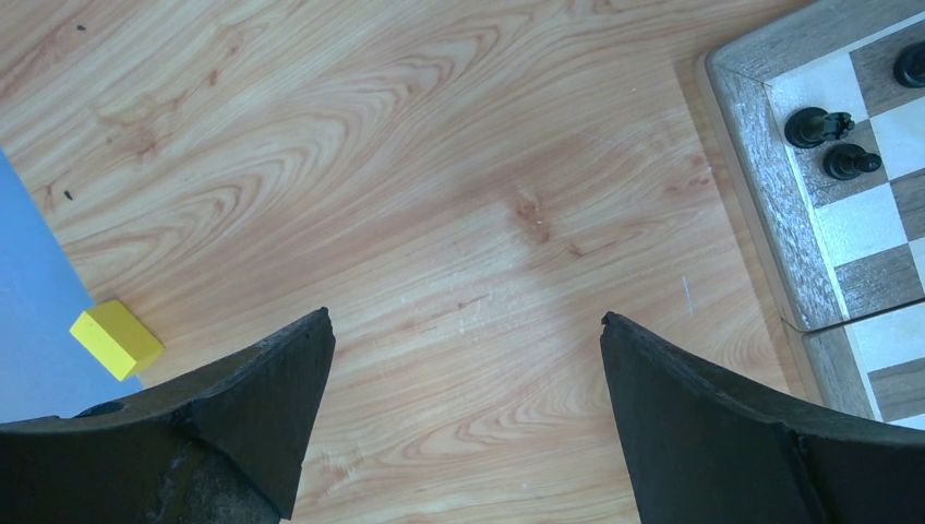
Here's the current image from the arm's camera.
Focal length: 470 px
Query: Must the jaws be moved left so they line up with the board at pixel (837,228)?
Result: no
Query: How close are the fingertips to the yellow block, distance-wise? Write numbers in words.
Result: twelve inches
Query: How much does the wrist need to advance for the fingertips to be even with the board at pixel (837,228)? Write numbers in words.
Result: three inches
